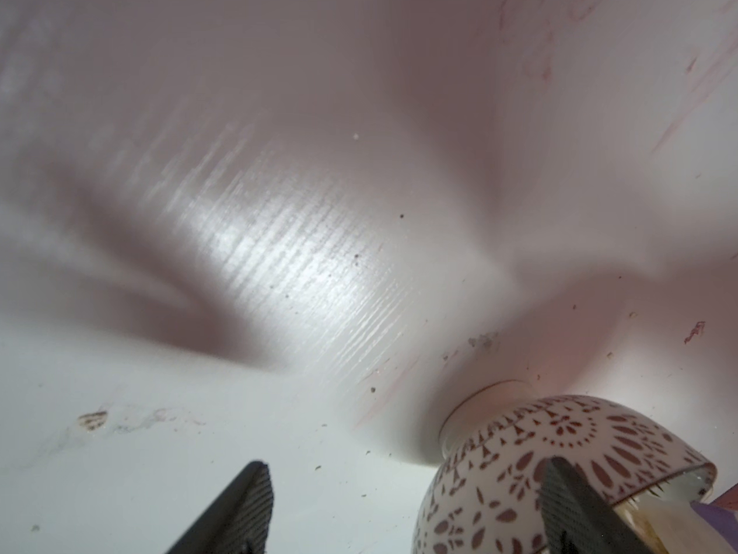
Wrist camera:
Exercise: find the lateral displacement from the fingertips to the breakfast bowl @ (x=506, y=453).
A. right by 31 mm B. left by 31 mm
A
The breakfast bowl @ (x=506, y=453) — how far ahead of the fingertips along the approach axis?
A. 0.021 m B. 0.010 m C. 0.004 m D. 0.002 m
A
